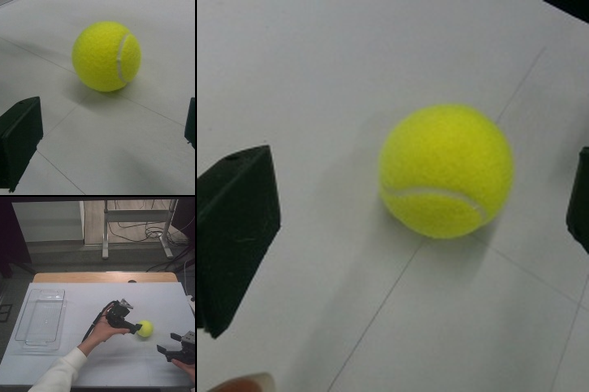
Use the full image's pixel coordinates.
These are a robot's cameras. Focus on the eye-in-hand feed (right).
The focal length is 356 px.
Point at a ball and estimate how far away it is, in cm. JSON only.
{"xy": [445, 170], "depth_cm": 14.9}
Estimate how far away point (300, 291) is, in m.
0.17
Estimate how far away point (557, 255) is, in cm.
20.9
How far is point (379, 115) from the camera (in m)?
0.23
